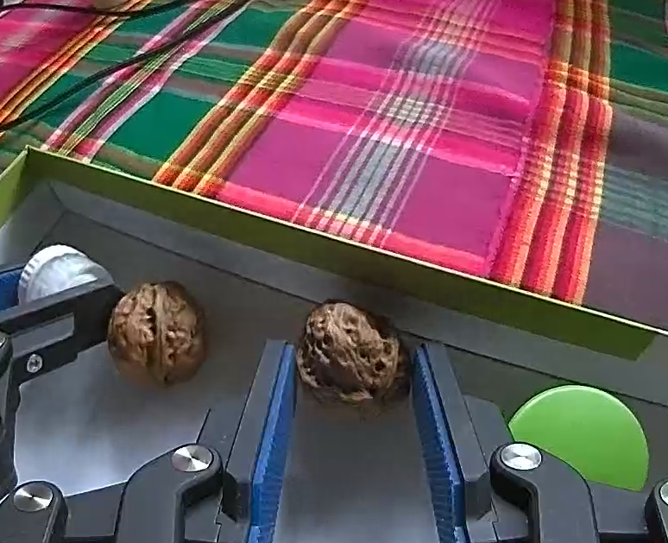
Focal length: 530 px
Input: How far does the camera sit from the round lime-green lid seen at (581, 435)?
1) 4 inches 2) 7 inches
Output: 1) 4 inches
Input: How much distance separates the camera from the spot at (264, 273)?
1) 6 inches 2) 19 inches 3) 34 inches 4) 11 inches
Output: 1) 6 inches
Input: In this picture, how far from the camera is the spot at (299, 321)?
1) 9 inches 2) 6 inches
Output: 2) 6 inches
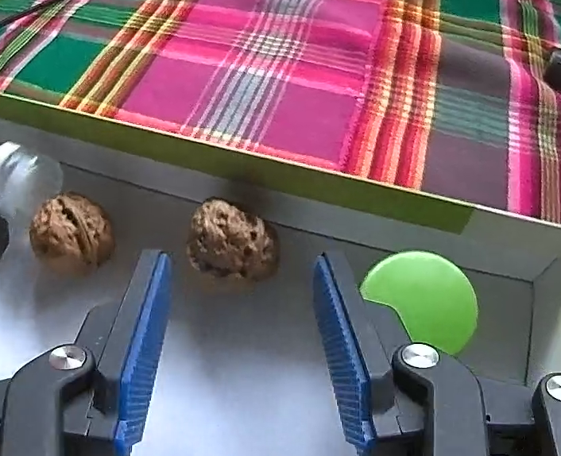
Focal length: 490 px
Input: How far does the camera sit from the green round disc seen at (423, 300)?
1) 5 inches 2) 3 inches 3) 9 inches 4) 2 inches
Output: 1) 5 inches
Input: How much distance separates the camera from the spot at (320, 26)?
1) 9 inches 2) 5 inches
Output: 1) 9 inches
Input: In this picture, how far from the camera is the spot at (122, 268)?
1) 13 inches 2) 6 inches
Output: 2) 6 inches
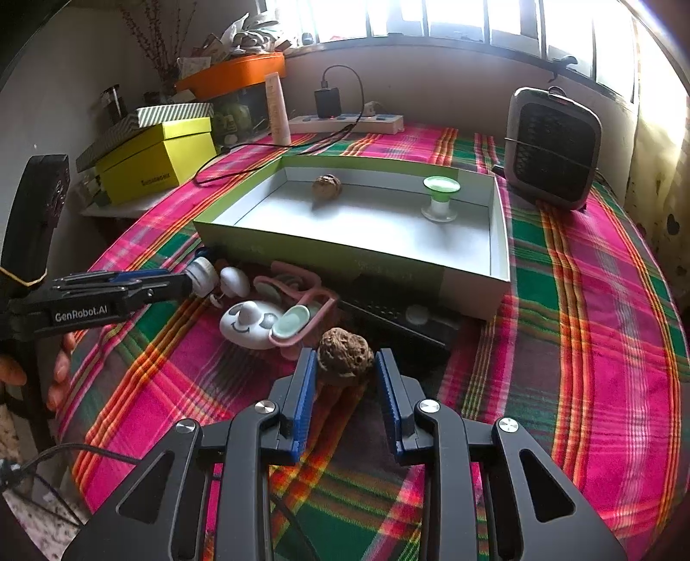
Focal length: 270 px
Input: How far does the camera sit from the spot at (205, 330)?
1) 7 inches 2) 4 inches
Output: 1) 7 inches
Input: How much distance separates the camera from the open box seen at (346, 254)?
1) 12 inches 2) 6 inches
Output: 2) 6 inches
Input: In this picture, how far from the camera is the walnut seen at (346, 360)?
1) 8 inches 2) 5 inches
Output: 2) 5 inches
